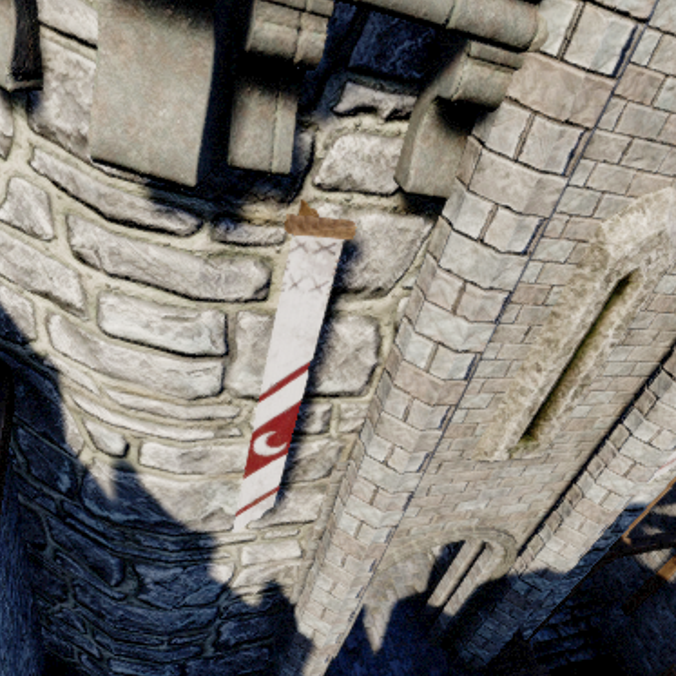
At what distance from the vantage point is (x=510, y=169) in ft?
10.4

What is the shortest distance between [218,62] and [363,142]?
3.17ft

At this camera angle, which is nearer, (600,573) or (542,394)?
(542,394)

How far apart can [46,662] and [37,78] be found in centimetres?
725

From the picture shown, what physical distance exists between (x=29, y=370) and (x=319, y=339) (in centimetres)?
224

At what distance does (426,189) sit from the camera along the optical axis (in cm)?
344

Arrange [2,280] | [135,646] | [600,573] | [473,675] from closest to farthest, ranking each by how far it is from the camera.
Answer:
[2,280], [135,646], [473,675], [600,573]

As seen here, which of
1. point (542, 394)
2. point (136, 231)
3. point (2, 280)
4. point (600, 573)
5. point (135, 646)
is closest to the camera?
point (136, 231)

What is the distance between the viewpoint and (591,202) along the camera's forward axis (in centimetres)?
403

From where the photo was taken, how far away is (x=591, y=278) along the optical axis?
4347 mm

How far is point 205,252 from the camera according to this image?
3.53 m

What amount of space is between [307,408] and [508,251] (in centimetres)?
202

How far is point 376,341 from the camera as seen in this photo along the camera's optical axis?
4.34 meters

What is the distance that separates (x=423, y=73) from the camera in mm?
3244

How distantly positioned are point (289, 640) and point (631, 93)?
6.26 m

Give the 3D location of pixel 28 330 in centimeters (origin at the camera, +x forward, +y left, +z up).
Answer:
(434, 219, 2)

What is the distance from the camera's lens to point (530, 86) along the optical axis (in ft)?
9.71

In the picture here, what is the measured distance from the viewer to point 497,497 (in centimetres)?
623

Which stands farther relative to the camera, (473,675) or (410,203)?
(473,675)

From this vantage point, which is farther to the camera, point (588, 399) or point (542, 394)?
point (588, 399)

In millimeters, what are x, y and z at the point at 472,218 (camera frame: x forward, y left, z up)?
(3366, -784, 668)

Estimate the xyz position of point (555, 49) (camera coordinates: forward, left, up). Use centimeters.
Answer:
(285, -105, 135)

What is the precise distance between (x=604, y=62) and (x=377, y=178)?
4.28 feet
